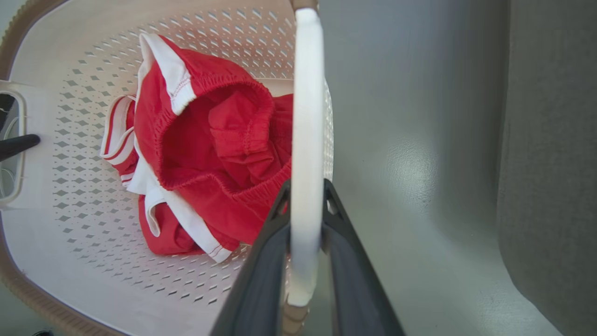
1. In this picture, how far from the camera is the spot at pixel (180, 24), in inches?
Depth: 7.4 in.
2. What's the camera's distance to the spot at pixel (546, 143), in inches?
About 6.4 in.
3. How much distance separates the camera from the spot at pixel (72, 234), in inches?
That's 8.8 in.
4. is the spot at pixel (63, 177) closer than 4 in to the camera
No.
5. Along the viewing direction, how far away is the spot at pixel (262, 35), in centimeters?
The spot at pixel (262, 35) sits about 18.7 cm away.
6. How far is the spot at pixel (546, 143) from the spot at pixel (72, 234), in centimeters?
The distance is about 42.8 cm.
